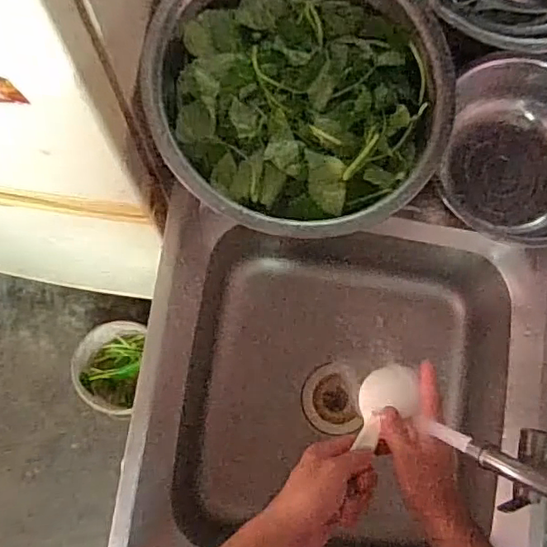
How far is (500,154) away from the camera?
72.7 centimetres

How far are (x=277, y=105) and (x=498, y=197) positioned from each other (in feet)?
1.04

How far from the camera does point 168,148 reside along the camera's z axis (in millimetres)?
625

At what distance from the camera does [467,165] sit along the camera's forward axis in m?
0.74

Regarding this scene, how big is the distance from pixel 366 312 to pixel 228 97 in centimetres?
38.2

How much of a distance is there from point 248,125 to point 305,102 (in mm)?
71

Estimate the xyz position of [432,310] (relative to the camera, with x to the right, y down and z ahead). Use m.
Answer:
(0.251, 0.061, 0.840)

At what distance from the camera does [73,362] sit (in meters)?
1.32

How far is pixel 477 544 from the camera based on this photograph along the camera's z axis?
443 millimetres

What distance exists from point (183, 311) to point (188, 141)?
19.2 centimetres

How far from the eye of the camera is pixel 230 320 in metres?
0.83

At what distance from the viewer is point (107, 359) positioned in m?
1.38

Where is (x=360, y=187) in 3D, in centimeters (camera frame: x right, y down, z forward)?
(10.4, -9.4, 64.6)

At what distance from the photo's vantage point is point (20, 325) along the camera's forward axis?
1.51 m

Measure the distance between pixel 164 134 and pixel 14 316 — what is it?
108.3 cm

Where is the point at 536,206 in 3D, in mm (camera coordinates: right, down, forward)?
(345, -83, 705)

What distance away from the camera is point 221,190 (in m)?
0.63
